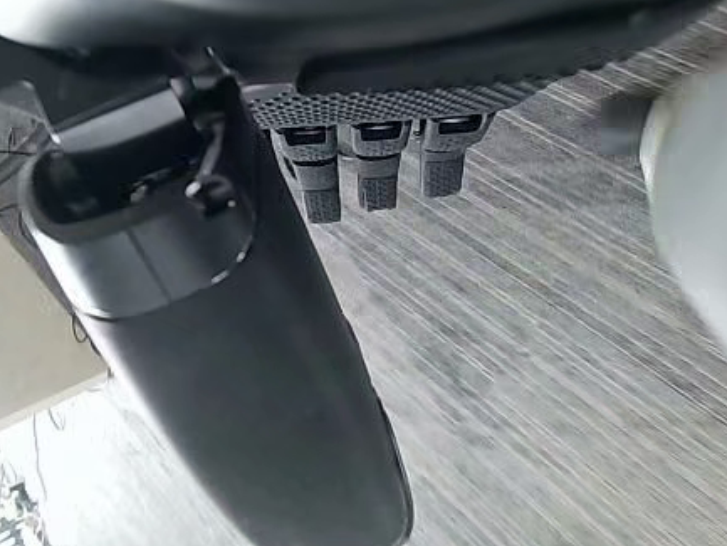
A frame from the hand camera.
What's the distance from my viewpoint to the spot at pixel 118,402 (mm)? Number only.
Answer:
1527
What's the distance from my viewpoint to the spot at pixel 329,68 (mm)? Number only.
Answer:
67
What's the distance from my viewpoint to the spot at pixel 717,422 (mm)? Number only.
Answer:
597
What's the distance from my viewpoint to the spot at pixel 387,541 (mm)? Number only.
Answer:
102
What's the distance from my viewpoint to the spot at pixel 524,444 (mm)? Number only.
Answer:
742
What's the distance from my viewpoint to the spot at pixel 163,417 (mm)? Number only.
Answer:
77
